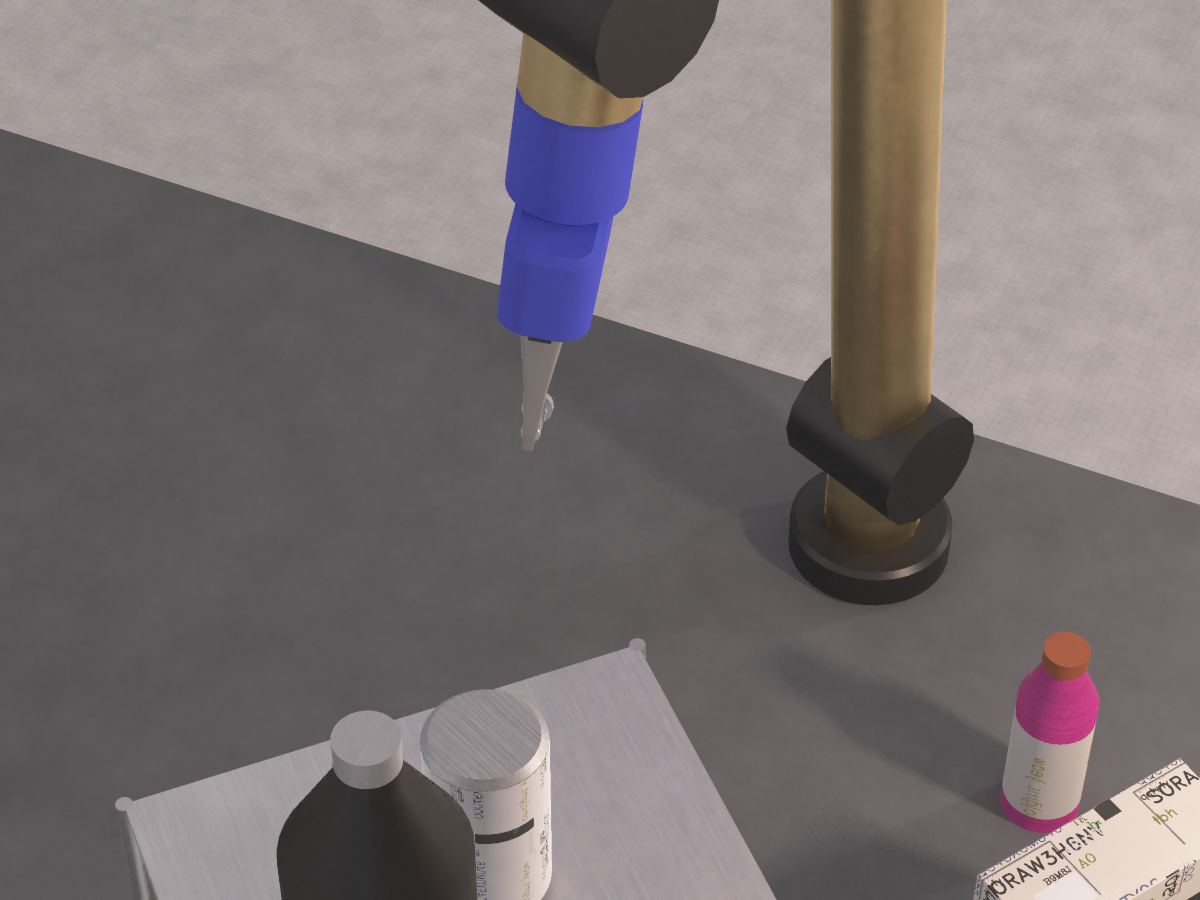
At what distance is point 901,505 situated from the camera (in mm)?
2004

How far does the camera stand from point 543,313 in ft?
5.171

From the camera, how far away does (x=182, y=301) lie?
2.303 metres

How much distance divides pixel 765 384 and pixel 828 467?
227 mm

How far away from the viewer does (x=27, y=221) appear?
7.778ft

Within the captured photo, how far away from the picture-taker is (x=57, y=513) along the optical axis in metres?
2.140

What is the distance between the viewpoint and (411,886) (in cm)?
123.9

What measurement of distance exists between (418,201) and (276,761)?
6.924ft

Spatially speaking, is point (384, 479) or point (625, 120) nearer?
point (625, 120)

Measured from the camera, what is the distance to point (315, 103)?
379.0 cm

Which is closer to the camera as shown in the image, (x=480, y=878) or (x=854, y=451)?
(x=480, y=878)

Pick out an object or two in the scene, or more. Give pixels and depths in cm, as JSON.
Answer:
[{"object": "can", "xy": [496, 786], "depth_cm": 143.8}]

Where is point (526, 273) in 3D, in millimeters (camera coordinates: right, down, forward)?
(-40, -96, 1560)

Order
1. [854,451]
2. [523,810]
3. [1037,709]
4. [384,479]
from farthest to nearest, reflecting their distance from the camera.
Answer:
[384,479] → [854,451] → [1037,709] → [523,810]

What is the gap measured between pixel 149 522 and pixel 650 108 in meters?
1.772

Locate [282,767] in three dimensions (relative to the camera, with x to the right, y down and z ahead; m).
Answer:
(-0.177, 0.177, 1.597)

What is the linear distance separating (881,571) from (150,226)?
2.319 ft

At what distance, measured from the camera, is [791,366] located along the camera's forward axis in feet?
11.291
